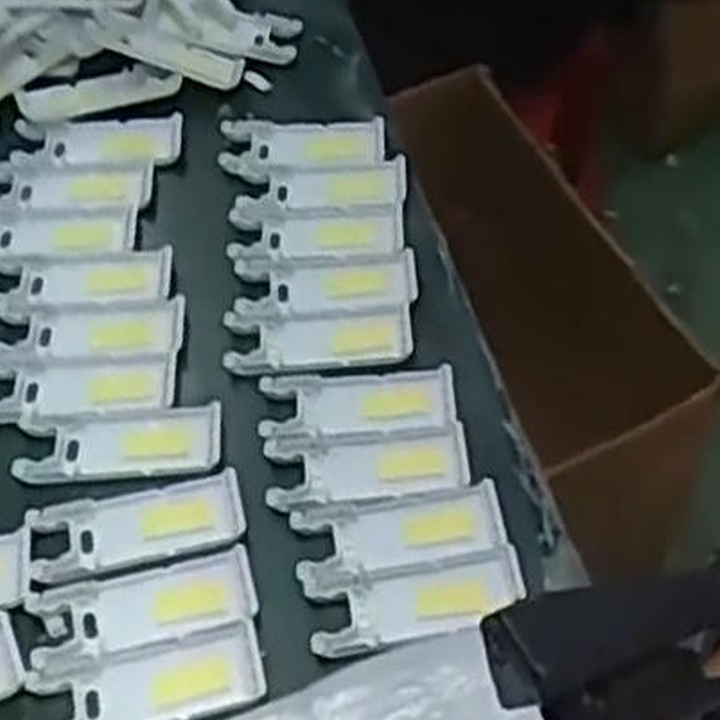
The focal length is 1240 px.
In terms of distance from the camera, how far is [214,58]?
847 millimetres

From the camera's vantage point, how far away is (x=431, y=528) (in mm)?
638

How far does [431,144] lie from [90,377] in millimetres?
548

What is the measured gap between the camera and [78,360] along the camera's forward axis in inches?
28.20

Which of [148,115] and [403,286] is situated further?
[148,115]

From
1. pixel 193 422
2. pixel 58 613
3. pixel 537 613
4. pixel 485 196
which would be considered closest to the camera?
pixel 537 613

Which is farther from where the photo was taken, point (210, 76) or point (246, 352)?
point (210, 76)

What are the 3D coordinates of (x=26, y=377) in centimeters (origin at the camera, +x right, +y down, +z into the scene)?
(-18.4, 0.9, 70.8)

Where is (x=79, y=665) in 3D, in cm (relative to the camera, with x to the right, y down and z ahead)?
(-13.0, 14.2, 60.1)

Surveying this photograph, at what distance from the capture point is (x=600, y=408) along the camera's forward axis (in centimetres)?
140.4

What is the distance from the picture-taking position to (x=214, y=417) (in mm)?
680

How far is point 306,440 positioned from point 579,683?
343 millimetres

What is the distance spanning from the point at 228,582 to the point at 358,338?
0.529 feet

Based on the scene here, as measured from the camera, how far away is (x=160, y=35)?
85.0 centimetres

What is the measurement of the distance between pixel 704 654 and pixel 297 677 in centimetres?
27.8

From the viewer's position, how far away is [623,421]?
1397 mm

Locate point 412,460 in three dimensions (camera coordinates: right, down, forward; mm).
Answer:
(28, 53, 663)

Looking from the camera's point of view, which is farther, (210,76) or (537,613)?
(210,76)

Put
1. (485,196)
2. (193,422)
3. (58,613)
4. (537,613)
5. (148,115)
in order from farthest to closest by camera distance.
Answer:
(485,196) > (148,115) > (193,422) > (58,613) > (537,613)

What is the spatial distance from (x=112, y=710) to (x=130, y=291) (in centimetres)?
25.1

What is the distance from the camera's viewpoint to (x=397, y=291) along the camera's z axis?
728 millimetres

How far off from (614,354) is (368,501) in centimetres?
75.5

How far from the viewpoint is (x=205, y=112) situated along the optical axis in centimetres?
81.7
